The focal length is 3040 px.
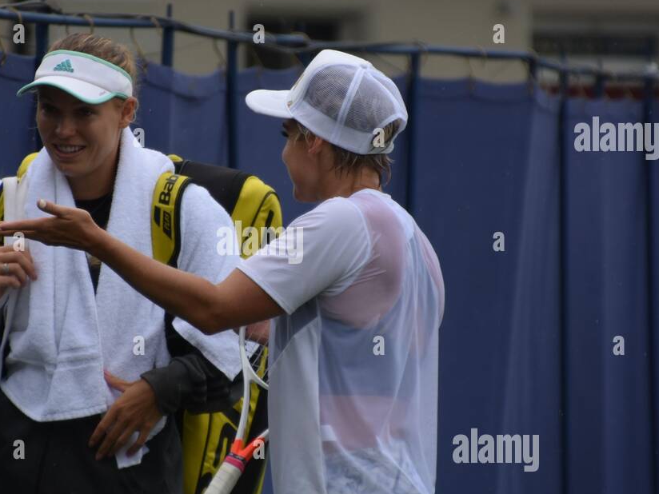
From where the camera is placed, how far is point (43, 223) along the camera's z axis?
5837 millimetres

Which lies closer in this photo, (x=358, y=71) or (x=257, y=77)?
(x=358, y=71)

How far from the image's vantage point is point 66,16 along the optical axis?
930 cm

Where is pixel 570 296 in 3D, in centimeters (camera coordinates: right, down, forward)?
(106, 22, 1340)

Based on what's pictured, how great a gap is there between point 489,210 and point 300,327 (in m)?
6.30

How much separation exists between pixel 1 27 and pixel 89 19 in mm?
16120

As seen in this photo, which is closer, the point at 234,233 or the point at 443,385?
the point at 234,233

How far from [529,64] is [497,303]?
1.00m

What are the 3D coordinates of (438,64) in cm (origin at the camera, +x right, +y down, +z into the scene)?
(116, -194, 3240)

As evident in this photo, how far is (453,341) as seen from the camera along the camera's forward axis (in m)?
12.2

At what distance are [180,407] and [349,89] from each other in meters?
0.88

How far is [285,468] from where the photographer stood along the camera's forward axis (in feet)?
19.9

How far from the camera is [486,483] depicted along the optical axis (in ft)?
40.6

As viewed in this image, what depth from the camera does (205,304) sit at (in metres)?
5.94

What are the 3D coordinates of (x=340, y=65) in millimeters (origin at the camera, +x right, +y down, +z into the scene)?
(23, -381, 6405)

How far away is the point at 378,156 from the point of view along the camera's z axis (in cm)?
639

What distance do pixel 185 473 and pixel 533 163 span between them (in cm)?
572

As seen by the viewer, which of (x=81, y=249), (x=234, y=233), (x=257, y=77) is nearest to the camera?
(x=81, y=249)

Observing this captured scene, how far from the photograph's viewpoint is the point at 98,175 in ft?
22.4

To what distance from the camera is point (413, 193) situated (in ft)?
38.5

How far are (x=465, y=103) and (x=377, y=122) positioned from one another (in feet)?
19.5

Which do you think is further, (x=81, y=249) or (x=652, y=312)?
(x=652, y=312)

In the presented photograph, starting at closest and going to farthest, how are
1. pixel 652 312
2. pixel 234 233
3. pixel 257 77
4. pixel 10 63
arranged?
pixel 234 233
pixel 10 63
pixel 257 77
pixel 652 312
